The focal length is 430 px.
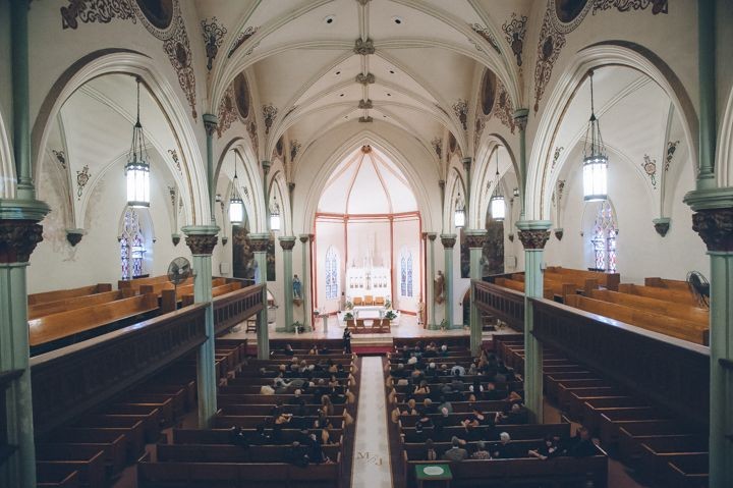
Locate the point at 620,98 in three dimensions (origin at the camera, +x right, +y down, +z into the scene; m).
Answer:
(6.93, -3.97, 11.66)

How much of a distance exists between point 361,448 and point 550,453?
181 inches

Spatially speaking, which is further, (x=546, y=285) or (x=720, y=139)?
(x=546, y=285)

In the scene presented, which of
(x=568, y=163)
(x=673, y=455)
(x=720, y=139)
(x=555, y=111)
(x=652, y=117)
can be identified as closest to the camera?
(x=720, y=139)

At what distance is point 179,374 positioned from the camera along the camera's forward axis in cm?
1498

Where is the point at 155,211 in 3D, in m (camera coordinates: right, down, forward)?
(-9.98, -1.54, 20.19)

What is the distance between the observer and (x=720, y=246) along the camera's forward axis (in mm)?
5180

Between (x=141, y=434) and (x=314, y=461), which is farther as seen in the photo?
(x=141, y=434)

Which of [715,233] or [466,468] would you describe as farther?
[466,468]

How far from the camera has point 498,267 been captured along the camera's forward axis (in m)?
24.5

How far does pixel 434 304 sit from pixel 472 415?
13.2 metres

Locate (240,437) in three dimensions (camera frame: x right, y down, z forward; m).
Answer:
(-2.59, 3.98, 8.80)

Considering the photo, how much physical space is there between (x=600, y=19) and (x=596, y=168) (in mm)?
2571

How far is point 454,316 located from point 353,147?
35.4 feet

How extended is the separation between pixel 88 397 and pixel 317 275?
21.6 metres

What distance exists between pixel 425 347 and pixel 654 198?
401 inches

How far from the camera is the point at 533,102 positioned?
34.2ft

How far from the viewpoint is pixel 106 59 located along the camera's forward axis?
6895 mm

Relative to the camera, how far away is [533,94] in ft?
34.1

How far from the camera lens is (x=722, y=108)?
505 centimetres

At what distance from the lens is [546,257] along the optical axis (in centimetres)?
2245

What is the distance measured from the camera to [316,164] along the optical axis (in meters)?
23.3

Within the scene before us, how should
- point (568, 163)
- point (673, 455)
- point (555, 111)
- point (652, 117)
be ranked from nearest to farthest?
1. point (673, 455)
2. point (555, 111)
3. point (652, 117)
4. point (568, 163)
